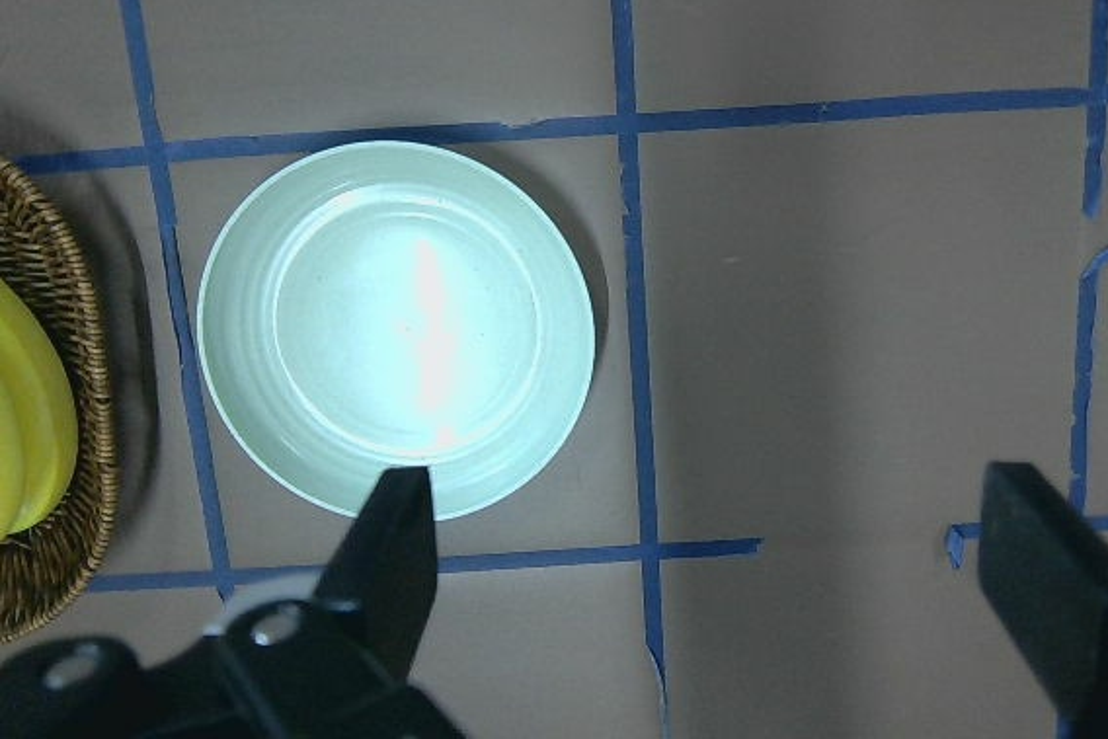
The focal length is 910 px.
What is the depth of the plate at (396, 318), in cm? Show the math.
Actual size ≈ 19.9 cm
Opposite edges: (197, 330), (593, 330)
Size in the image = 593 - 197 = 396 px
Depth = focal length * actual size / size in the image = 910 * 19.9 / 396 = 45.7 cm
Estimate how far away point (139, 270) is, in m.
0.469
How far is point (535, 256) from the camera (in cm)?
46.1
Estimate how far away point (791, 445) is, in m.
0.497
